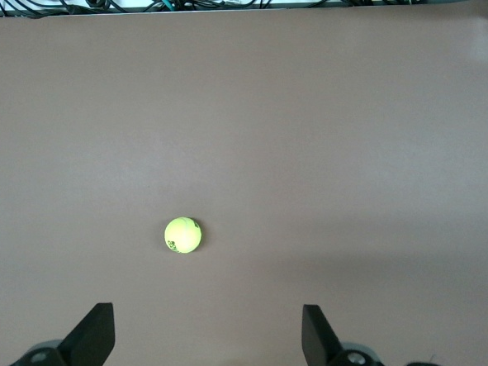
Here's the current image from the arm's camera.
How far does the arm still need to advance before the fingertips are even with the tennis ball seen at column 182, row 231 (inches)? approx. 16.6 in
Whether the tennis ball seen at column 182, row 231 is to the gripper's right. no
